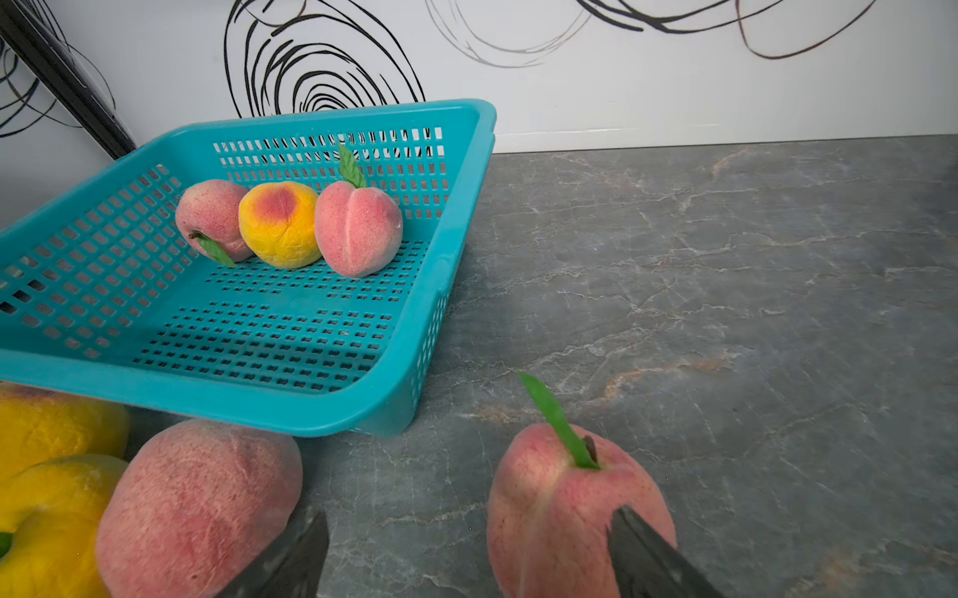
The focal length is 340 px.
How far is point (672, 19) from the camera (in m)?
0.347
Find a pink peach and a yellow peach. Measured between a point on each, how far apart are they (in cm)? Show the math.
Pink peach: at (357, 215), depth ~ 26.5 cm
Yellow peach: at (277, 206), depth ~ 28.6 cm
Gap across the image ~ 7.6 cm
Depth gap = 28.6 - 26.5 = 2.1 cm
Straight-line distance = sqrt(gap across the image**2 + depth gap**2) = sqrt(7.6**2 + 2.1**2) = 7.9 cm
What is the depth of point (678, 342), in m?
0.228
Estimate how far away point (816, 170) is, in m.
0.318
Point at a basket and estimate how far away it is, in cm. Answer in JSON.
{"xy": [297, 352], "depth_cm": 26.8}
